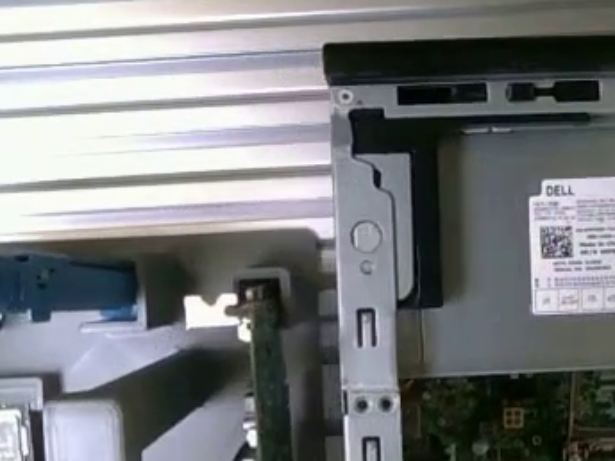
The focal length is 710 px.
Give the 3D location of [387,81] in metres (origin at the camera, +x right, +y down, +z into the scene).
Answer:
(0.024, -0.044, 0.214)

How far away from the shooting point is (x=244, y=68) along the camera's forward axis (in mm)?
388

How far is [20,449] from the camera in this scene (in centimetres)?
37.3

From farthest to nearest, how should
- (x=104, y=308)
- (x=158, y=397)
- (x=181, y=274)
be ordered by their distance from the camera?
(x=181, y=274)
(x=104, y=308)
(x=158, y=397)

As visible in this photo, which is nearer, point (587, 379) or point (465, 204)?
point (465, 204)

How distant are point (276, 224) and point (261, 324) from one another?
8.5 cm

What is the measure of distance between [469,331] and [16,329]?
0.264 meters

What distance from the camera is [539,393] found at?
1.145ft

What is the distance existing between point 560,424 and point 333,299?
136 millimetres

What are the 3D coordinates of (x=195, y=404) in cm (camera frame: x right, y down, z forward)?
(-5.7, 9.0, 36.5)

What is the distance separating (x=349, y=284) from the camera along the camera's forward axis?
0.678 ft

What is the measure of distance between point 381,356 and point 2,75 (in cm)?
29.3

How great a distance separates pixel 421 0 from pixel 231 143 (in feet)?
0.410

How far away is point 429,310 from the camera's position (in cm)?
21.9

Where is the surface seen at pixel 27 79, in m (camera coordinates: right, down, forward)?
(-0.147, -0.079, 0.401)

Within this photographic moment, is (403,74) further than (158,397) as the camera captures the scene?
No

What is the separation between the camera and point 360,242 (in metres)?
0.207

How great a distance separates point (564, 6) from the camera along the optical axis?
0.371m

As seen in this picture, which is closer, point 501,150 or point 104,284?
point 501,150

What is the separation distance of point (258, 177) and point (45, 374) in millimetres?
153

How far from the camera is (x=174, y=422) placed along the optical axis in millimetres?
321

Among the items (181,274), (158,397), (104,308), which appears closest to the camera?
(158,397)

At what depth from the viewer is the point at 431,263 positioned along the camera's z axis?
0.207m
